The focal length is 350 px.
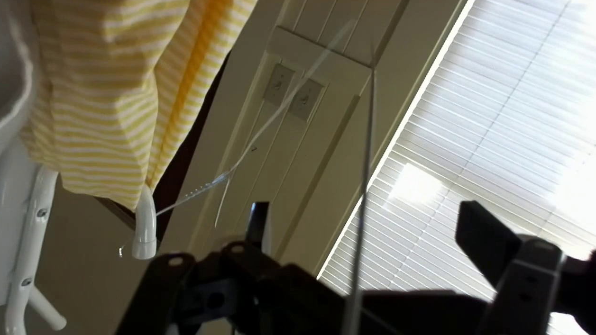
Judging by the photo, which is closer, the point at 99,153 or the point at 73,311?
the point at 99,153

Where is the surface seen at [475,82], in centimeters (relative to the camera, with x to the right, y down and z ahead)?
(41.5, -19.9, 81.0)

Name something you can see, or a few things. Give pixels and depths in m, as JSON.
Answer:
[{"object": "white hook", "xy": [142, 233], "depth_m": 0.289}, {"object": "garment", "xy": [156, 82], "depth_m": 0.242}]

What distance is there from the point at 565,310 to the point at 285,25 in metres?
0.97

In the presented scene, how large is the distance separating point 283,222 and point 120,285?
783 mm

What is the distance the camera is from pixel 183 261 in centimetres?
10.7

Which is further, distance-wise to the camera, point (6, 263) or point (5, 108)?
point (6, 263)

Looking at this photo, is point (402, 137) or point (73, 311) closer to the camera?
point (402, 137)

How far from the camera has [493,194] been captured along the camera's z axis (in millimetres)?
819

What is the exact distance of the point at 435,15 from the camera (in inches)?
31.94

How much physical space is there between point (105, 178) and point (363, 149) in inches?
29.17

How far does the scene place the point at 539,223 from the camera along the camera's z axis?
78.6 centimetres

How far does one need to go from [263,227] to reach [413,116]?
32.28 inches

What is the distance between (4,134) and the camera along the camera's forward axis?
21.6cm

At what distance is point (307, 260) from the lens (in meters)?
1.03

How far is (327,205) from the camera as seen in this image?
38.76 inches

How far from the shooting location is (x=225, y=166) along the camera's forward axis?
112.2 centimetres

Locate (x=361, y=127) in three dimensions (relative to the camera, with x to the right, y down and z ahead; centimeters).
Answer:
(16.7, -10.6, 91.8)
